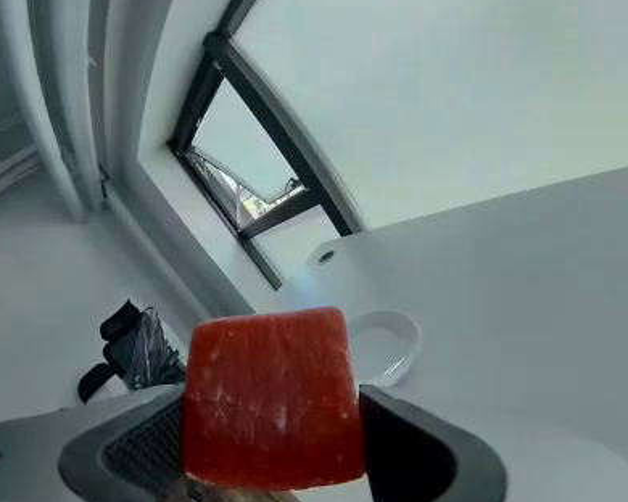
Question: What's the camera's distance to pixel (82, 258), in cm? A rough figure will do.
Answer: 163cm

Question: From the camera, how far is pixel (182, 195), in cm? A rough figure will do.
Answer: 148cm

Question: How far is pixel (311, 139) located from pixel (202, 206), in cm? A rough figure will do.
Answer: 96cm

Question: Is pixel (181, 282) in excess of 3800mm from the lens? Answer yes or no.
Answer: no

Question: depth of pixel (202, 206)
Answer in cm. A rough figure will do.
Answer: 155cm

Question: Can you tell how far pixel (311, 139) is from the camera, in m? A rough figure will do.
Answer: 0.99m

